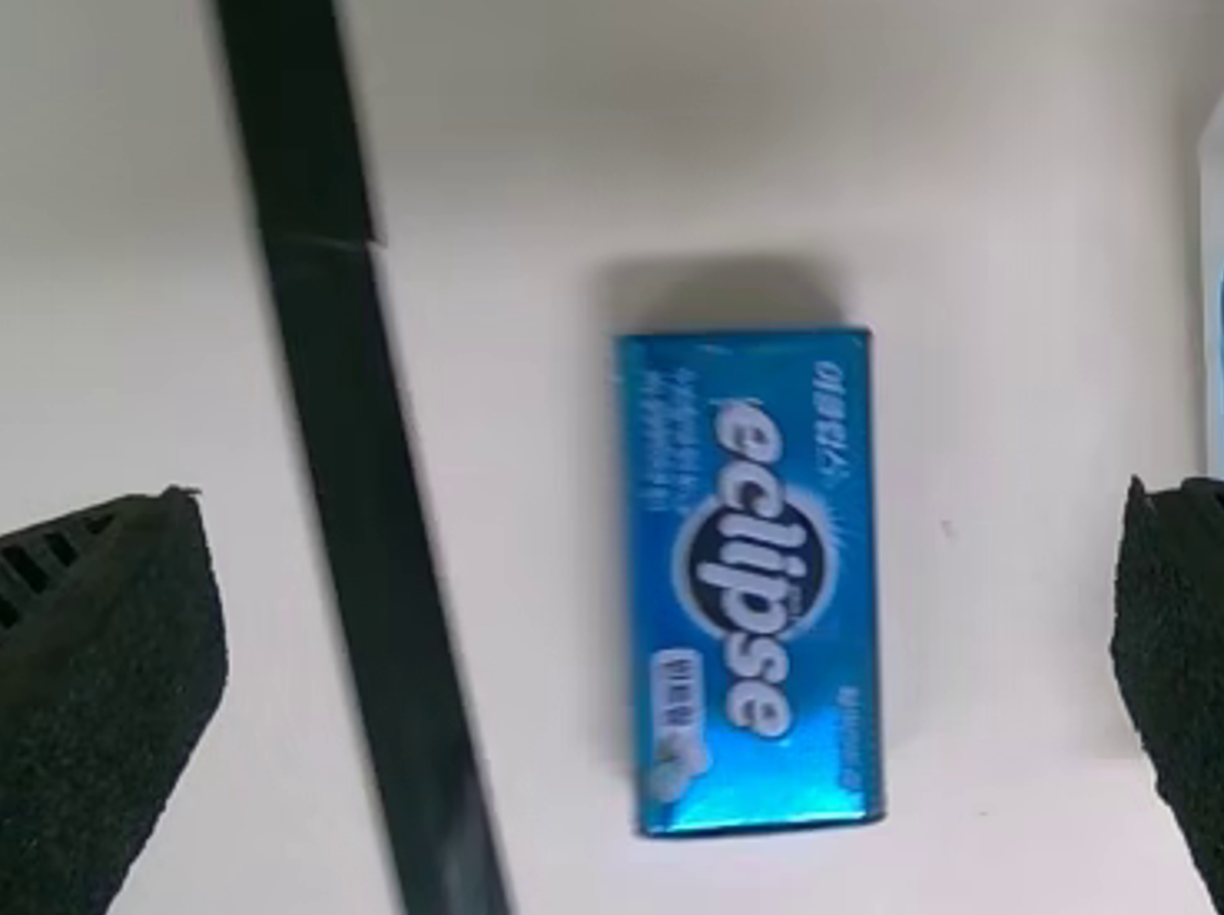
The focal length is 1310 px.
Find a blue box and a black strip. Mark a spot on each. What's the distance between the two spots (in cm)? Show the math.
Blue box: at (748, 422), depth ≈ 19.0 cm
Black strip: at (276, 18), depth ≈ 20.4 cm
Gap in the image plane ≈ 9.8 cm
Depth gap = 20.4 - 19.0 = 1.4 cm
Straight-line distance = sqrt(gap in the image plane^2 + depth gap^2) = sqrt(9.8^2 + 1.4^2) = 9.9 cm
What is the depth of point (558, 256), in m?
0.210
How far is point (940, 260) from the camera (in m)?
0.215
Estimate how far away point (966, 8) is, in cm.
21.3
